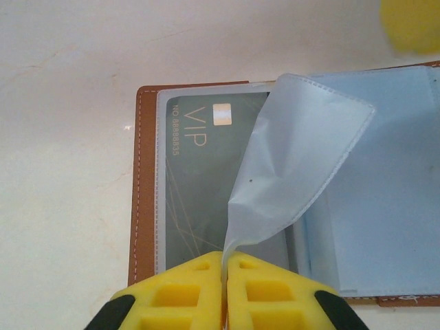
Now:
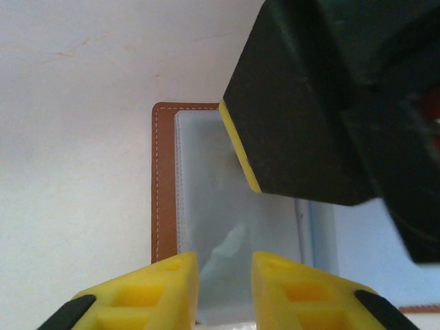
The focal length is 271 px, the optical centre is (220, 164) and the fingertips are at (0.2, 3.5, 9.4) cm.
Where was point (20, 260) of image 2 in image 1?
out of view
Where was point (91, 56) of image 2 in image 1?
[59, 65]
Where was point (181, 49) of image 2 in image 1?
[137, 51]
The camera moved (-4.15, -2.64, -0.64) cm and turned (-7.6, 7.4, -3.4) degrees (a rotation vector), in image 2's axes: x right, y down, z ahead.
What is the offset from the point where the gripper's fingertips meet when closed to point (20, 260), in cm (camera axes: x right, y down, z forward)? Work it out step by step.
Same point in image 1: out of view, so can't triangulate
Depth by eye ≈ 12.6 cm
Right of the camera = (x − centre x) × depth / focal length = (20 − 220) × 12.6 / 271 = -9.3 cm
Down from the camera = (y − centre y) × depth / focal length = (260 − 164) × 12.6 / 271 = 4.5 cm
From the fingertips = (right, down, depth) − fingertips = (-9.3, 4.5, 12.6) − (0.2, 3.5, 9.4) = (-9.5, 1.0, 3.2) cm
Is that point where the fingertips would close? no
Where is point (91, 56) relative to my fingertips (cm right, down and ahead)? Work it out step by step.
Same point in image 1: (59, 65)
Lens distortion: small
With the camera's turn undone = (59, 65) rotated by (7.6, -7.4, 3.4) degrees = (3, -3)
Disparity in x = 3 − 91 = -88 px
Pixels from centre = 3 − 220 = -217 px
Depth = (focal length × move right − pixels from centre × move ahead) / disparity = (271 × (-4.15) − (-217) × (-0.64)) / (-88) = (-1124.65 − 138.88) / (-88) = -1263.53 / (-88) = 14.4 cm
Right of the camera = (x − centre x) × depth / focal length = (91 − 220) × 14.4 / 271 = -6.9 cm
Down from the camera = (y − centre y) × depth / focal length = (56 − 164) × 14.4 / 271 = -5.7 cm
From the fingertips = (right, down, depth) − fingertips = (-6.9, -5.7, 14.4) − (0.2, 3.5, 9.4) = (-7.1, -9.2, 5.0) cm
Is that point where the fingertips would close? no
